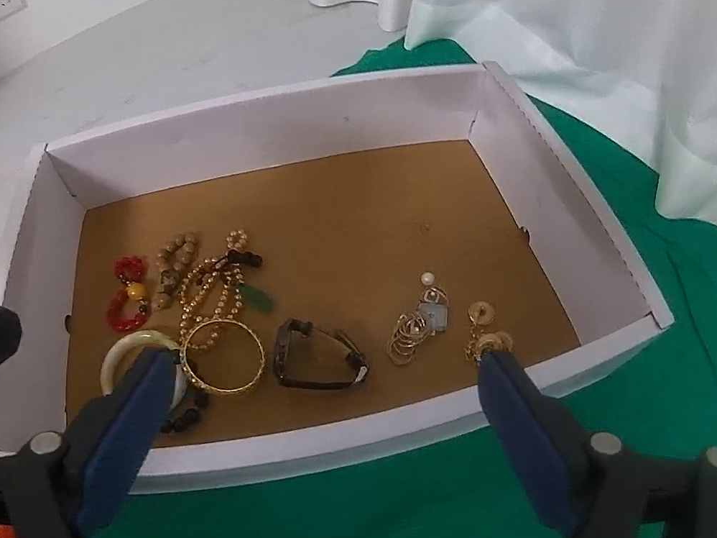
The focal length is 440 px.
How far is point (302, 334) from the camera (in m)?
0.329
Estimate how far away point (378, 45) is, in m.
0.651
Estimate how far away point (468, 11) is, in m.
0.561
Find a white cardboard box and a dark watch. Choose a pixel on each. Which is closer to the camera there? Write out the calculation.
White cardboard box: at (604, 287), depth ≈ 29.3 cm
Dark watch: at (293, 326), depth ≈ 32.9 cm
Depths: 29.3 < 32.9
Closer: white cardboard box
